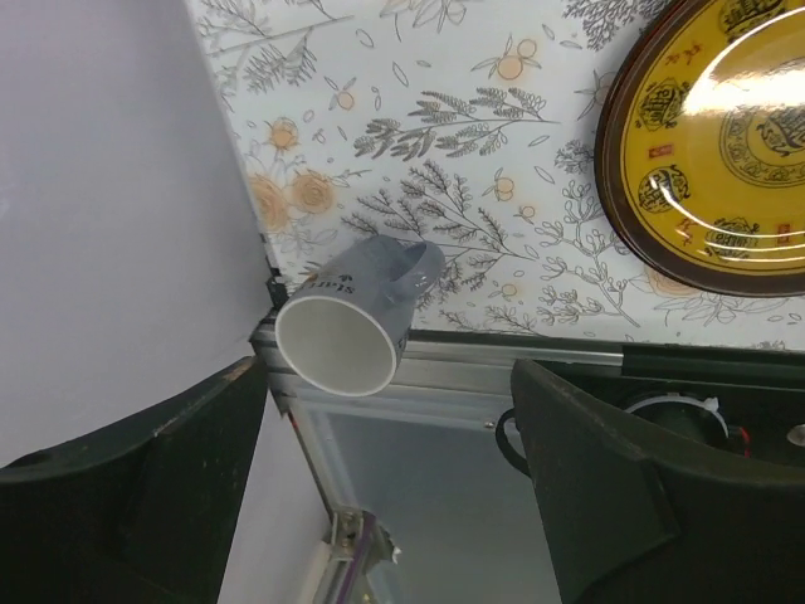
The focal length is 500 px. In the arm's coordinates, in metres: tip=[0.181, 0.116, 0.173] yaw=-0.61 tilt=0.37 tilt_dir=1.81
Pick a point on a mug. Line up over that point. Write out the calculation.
Mug: pixel (342, 327)
Spot straight below the gripper: (473, 173)
Error right in the picture ≈ -0.055 m
Error up in the picture ≈ -0.069 m
Picture right, in the arm's axes = (cos(yaw), sin(yaw)) = (cos(-0.61), sin(-0.61)) = (0.820, -0.573)
Picture up, in the arm's axes = (-sin(yaw), cos(yaw)) = (0.573, 0.820)
Move = error right × picture right + error up × picture up = -0.055 × (0.820, -0.573) + (-0.069) × (0.573, 0.820) = (-0.085, -0.025) m
Goal = tip + move = (0.181, 0.116) + (-0.085, -0.025) = (0.096, 0.091) m
Length of the move = √((-0.085)² + (-0.025)²) = 0.089 m
Already lined up (within 0.02 m)? 0.089 ≥ 0.02, so no
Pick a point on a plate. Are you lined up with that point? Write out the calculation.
Plate: pixel (699, 145)
Spot straight below the gripper: (473, 173)
Error right in the picture ≈ 0.102 m
Error up in the picture ≈ 0.031 m
Picture right, in the arm's axes = (cos(yaw), sin(yaw)) = (cos(-0.61), sin(-0.61)) = (0.820, -0.573)
Picture up, in the arm's axes = (-sin(yaw), cos(yaw)) = (0.573, 0.820)
Move = error right × picture right + error up × picture up = 0.102 × (0.820, -0.573) + 0.031 × (0.573, 0.820) = (0.101, -0.033) m
Goal = tip + move = (0.181, 0.116) + (0.101, -0.033) = (0.282, 0.083) m
Length of the move = √(0.101² + (-0.033)²) = 0.106 m
Lined up (within 0.02 m)? 0.106 ≥ 0.02, so no
